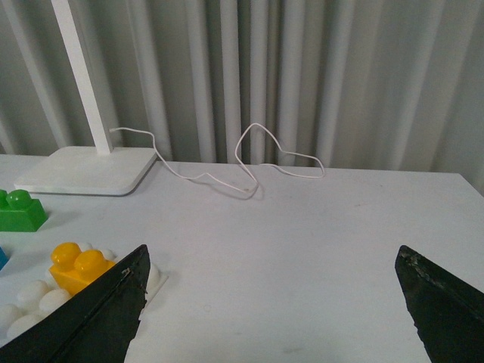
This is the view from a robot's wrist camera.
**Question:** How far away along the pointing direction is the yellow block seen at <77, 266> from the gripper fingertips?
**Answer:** approx. 4.9 inches

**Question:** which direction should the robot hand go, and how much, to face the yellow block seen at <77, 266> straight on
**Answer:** 6.3 inches to the left; 5.2 inches down

